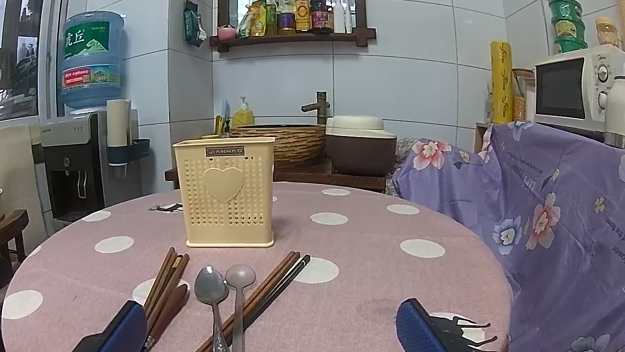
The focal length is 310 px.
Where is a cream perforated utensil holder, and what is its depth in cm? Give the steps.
Pixel: (227, 193)
Edges: (223, 138), (223, 247)
Apparent span = 247 - 138 = 109 px
Actual span ~ 15.8 cm
Depth = focal length * actual span / apparent span = 310 * 15.8 / 109 = 44.9 cm
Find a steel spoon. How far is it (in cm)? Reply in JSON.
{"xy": [213, 299], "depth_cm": 31.6}
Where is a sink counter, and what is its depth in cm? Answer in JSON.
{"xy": [285, 150], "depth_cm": 103.8}
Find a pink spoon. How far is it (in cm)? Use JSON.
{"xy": [239, 302], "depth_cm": 30.8}
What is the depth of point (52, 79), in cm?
101.5
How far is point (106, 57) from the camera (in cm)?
93.9
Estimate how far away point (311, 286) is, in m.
0.349
